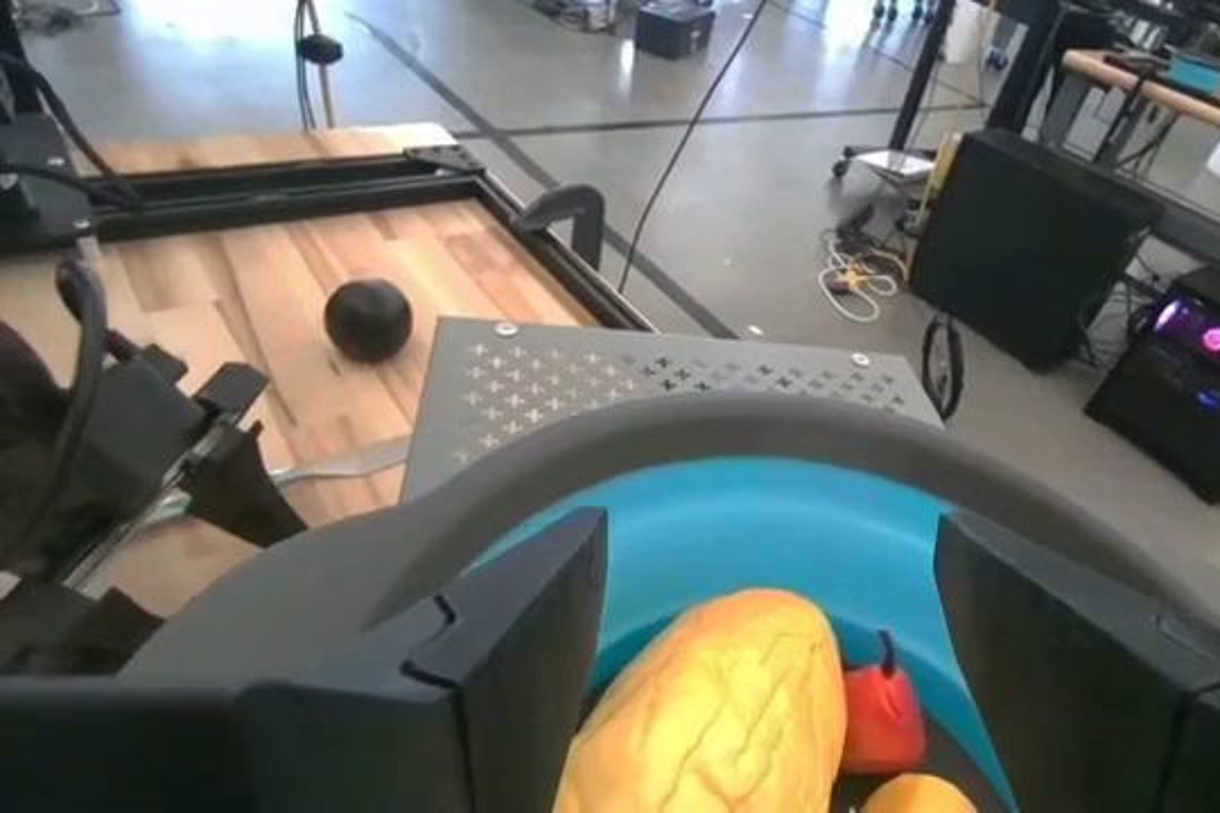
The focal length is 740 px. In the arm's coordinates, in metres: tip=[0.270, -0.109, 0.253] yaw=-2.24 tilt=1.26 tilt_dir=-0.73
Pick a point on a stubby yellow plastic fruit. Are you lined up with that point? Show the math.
Stubby yellow plastic fruit: pixel (710, 735)
Where the gripper would land if lowered vertically: (709, 739)
Error right in the image ≈ 0.000 m
Error up in the image ≈ 0.001 m
Image right, in the arm's axes = (cos(yaw), sin(yaw)) = (cos(-2.24), sin(-2.24)) = (-0.620, -0.784)
Image up, in the arm's axes = (-sin(yaw), cos(yaw)) = (0.784, -0.620)
Move = error right × image right + error up × image up = 0.000 × (-0.620, -0.784) + 0.001 × (0.784, -0.620) = (0.001, -0.001) m
New position = tip + move = (0.270, -0.109) + (0.001, -0.001) = (0.271, -0.110) m
Distance to move = √(0.001² + (-0.001)²) = 0.001 m
Lined up (within 0.02 m)? 0.001 < 0.02, so yes
